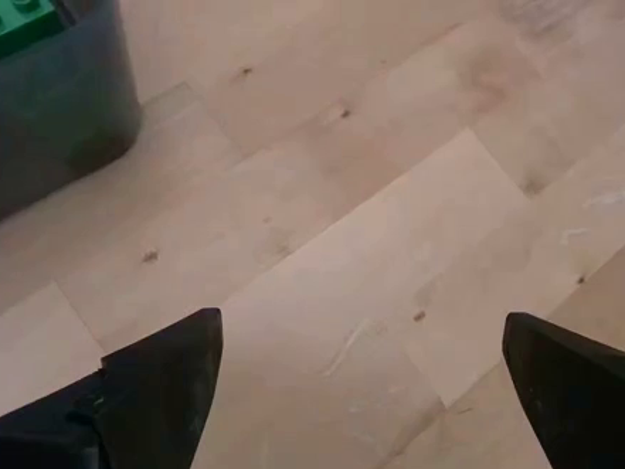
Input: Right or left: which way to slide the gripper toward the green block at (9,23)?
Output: Left.
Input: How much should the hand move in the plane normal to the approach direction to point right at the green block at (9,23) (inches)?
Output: 5.3 inches to the left; 3.2 inches up.
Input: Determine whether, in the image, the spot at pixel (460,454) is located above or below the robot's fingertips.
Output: Below.
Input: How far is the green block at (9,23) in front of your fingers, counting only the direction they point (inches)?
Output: 4.1 inches.
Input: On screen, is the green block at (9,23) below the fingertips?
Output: No.
